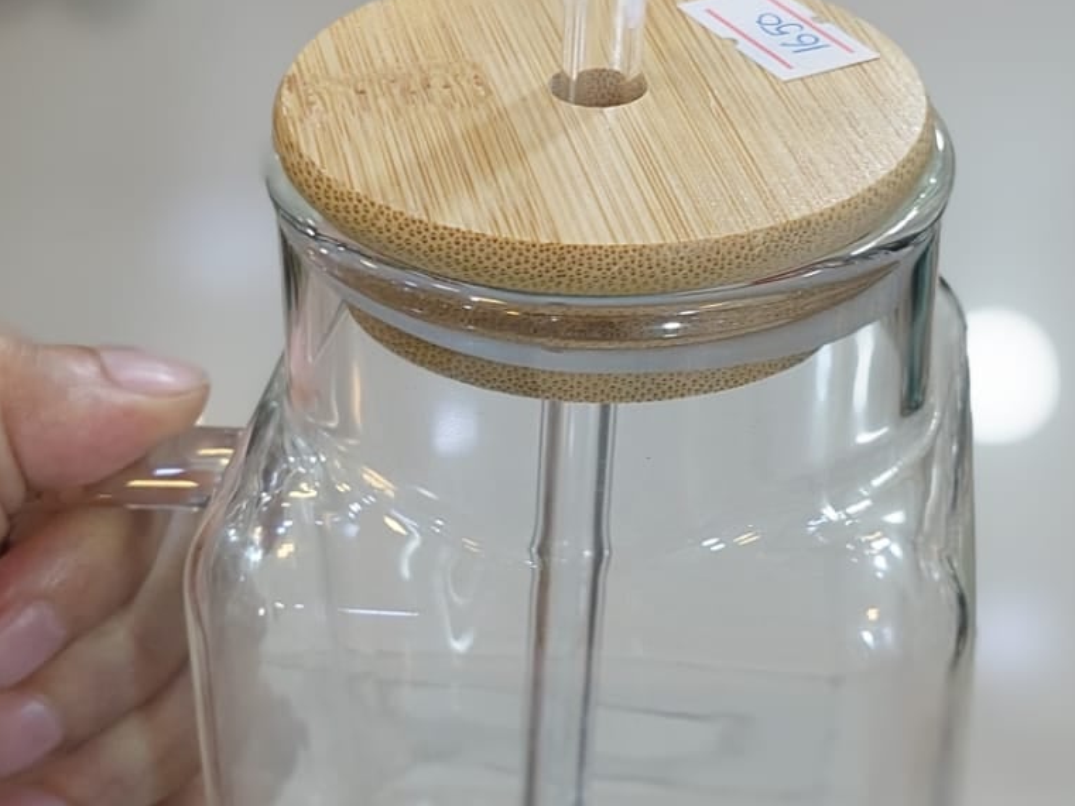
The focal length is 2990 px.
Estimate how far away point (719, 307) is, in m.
0.305
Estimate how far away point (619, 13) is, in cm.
31.6
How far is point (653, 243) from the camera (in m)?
0.299
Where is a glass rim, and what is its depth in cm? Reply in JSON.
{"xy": [636, 308], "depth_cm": 30.2}
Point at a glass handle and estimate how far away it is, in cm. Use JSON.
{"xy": [139, 491], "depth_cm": 36.4}
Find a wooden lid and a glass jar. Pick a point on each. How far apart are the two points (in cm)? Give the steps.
Wooden lid: pixel (582, 175), depth ≈ 30.6 cm
Glass jar: pixel (596, 685), depth ≈ 37.0 cm
Offset across the image ≈ 5.8 cm
Depth offset = 37.0 − 30.6 = 6.4 cm
Total distance = √(offset across the image² + depth offset²) = √(5.8² + 6.4²) = 8.6 cm
